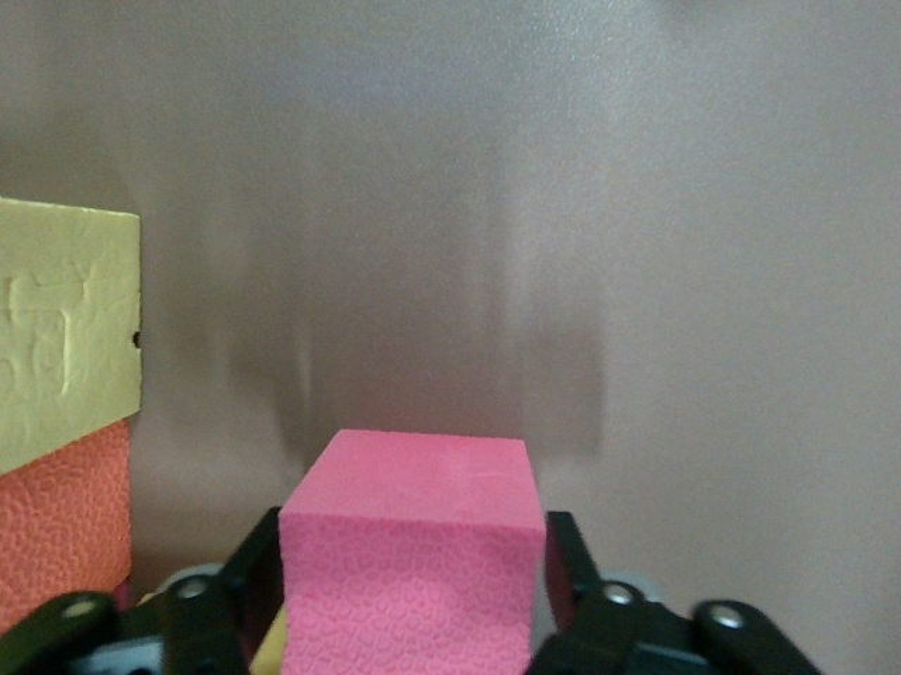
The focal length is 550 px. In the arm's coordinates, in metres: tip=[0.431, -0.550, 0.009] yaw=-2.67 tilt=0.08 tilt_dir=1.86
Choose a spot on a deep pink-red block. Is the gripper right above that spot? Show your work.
Deep pink-red block: at (408, 535)
Going straight down, the gripper lands at: (420, 549)
Offset right in the image: about 0.001 m
Offset up in the image: about 0.023 m
Image right, in the arm's axes = (cos(yaw), sin(yaw)) = (cos(-2.67), sin(-2.67)) = (-0.891, -0.454)
Image up, in the arm's axes = (-sin(yaw), cos(yaw)) = (0.454, -0.891)
Move = offset right * image right + offset up * image up = 0.001 * (-0.891, -0.454) + 0.023 * (0.454, -0.891) = (0.010, -0.021) m
New position = tip + move = (0.431, -0.550) + (0.010, -0.021) = (0.441, -0.571) m
Distance to move = sqrt(0.010^2 + (-0.021)^2) = 0.023 m
Lined up (within 0.02 m)? 0.023 >= 0.02, so no
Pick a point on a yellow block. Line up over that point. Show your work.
Yellow block: at (64, 331)
Going straight down, the gripper lands at: (420, 549)
Offset right in the image: about -0.088 m
Offset up in the image: about 0.070 m
Image right, in the arm's axes = (cos(yaw), sin(yaw)) = (cos(-2.67), sin(-2.67)) = (-0.891, -0.454)
Image up, in the arm's axes = (-sin(yaw), cos(yaw)) = (0.454, -0.891)
Move = offset right * image right + offset up * image up = -0.088 * (-0.891, -0.454) + 0.070 * (0.454, -0.891) = (0.110, -0.022) m
New position = tip + move = (0.431, -0.550) + (0.110, -0.022) = (0.541, -0.572) m
Distance to move = sqrt(0.110^2 + (-0.022)^2) = 0.112 m
Already lined up (within 0.02 m)? 0.112 >= 0.02, so no
